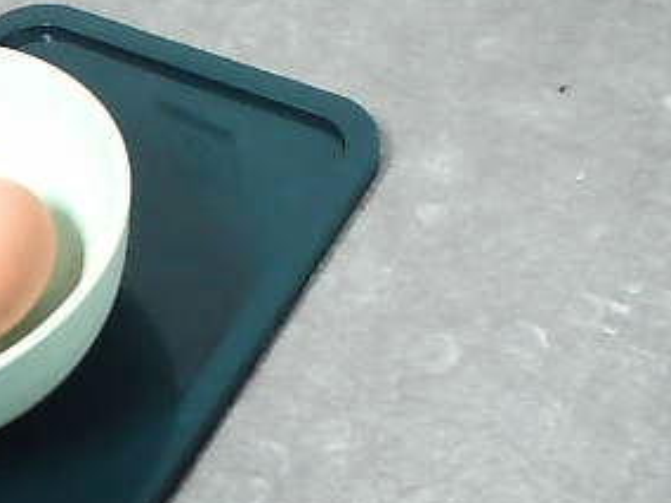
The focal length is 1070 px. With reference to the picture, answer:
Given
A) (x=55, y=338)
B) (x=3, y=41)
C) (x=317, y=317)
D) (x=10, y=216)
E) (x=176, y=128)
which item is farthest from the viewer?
(x=3, y=41)

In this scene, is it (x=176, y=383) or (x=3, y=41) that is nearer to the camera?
(x=176, y=383)

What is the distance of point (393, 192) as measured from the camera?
36.7cm

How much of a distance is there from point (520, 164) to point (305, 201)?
0.251 feet

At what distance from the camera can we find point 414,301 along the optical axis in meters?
0.337

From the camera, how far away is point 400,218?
35.9cm

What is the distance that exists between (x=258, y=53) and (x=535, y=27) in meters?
0.105

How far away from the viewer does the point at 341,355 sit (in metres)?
0.323

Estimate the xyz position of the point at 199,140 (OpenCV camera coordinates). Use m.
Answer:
(-0.048, -0.039, 0.378)

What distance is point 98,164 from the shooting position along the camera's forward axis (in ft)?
0.972

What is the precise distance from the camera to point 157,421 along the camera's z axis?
0.304 metres

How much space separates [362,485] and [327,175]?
116mm

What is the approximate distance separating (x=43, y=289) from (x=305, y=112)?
0.399ft

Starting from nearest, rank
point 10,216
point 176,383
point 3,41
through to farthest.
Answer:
1. point 10,216
2. point 176,383
3. point 3,41

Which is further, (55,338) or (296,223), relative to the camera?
(296,223)

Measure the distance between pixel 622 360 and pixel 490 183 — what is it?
80mm

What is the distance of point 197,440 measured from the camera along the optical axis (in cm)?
29.9

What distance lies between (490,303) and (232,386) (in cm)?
8.6

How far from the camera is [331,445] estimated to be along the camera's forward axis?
0.996 feet

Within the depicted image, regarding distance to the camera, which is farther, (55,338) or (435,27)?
(435,27)

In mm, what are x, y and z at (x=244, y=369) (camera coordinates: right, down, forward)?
(-27, 35, 313)

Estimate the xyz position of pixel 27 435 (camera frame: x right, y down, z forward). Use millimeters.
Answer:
(-89, 53, 301)

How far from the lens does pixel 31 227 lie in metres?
0.289
